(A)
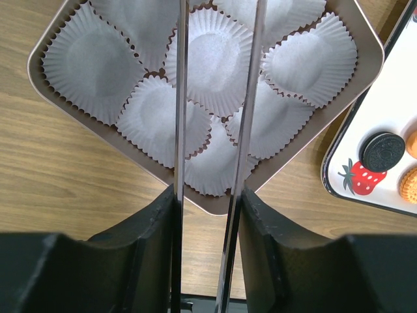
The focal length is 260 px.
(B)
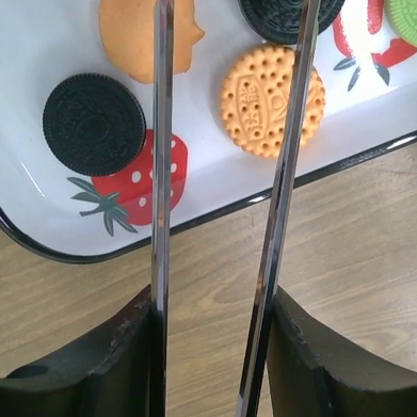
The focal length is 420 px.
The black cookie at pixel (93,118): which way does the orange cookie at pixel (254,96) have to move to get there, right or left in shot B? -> left
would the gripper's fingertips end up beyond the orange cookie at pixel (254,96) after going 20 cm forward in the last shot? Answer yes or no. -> yes
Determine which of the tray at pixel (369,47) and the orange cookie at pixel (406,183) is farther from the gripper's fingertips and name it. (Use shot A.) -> the orange cookie
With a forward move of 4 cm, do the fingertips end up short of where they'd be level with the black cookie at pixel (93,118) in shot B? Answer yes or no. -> yes
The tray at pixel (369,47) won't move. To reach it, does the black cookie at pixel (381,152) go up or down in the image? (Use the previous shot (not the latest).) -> up
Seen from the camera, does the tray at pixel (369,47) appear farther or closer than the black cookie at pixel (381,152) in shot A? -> closer
